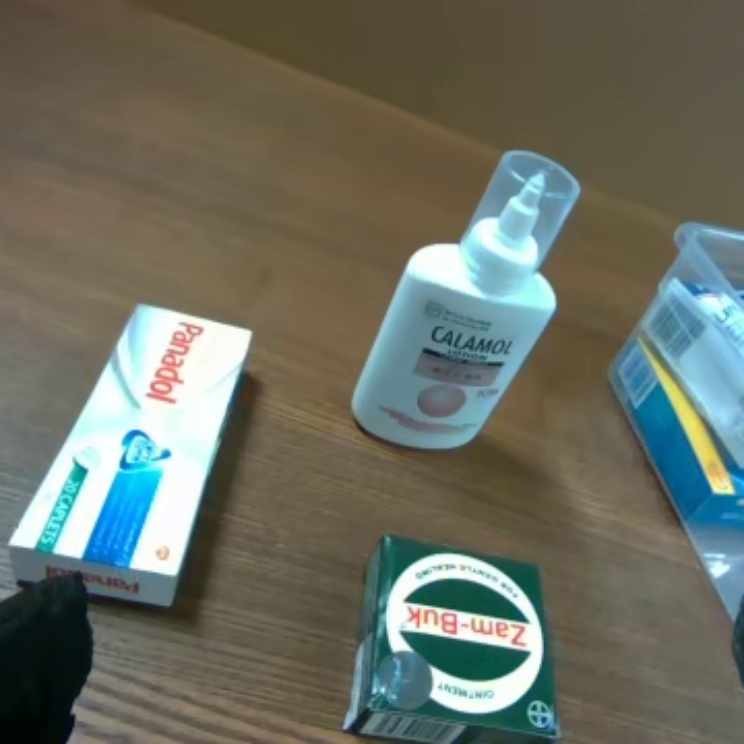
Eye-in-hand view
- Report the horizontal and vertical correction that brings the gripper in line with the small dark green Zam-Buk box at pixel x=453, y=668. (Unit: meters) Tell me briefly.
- About 0.013 m right and 0.109 m down.
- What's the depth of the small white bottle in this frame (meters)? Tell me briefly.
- It's roughly 0.251 m from the lens.
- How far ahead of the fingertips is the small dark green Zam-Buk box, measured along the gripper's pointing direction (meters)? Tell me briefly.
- 0.082 m along the approach axis.
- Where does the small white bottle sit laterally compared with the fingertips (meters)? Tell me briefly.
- About 0.021 m right, I think.
